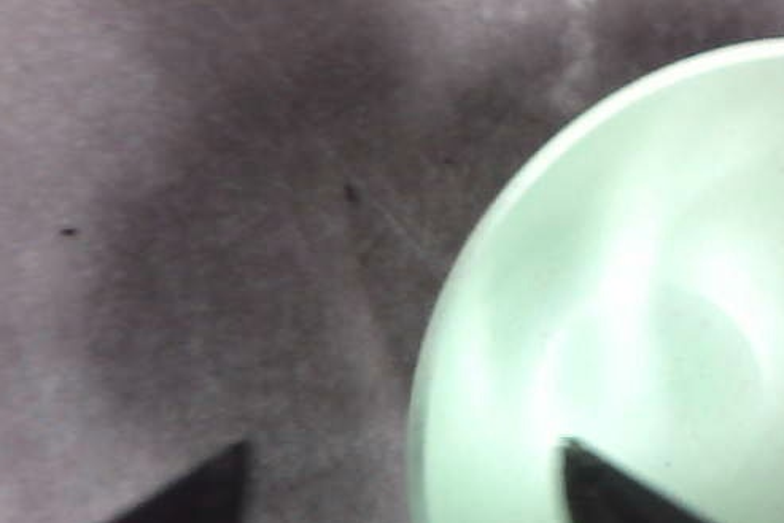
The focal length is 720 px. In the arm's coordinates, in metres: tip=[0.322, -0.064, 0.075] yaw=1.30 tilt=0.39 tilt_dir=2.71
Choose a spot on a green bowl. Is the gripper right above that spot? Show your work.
Green bowl: pixel (683, 334)
Spot straight below the gripper: (406, 463)
Error right in the image ≈ 0.080 m
Error up in the image ≈ 0.023 m
Image right, in the arm's axes = (cos(yaw), sin(yaw)) = (cos(1.30), sin(1.30)) = (0.267, 0.964)
Image up, in the arm's axes = (-sin(yaw), cos(yaw)) = (-0.964, 0.267)
Move = error right × image right + error up × image up = 0.080 × (0.267, 0.964) + 0.023 × (-0.964, 0.267) = (-0.001, 0.083) m
Target = tip + move = (0.322, -0.064) + (-0.001, 0.083) = (0.321, 0.019) m
Distance to move = √((-0.001)² + 0.083²) = 0.083 m
Lined up (within 0.02 m)? 0.083 ≥ 0.02, so no
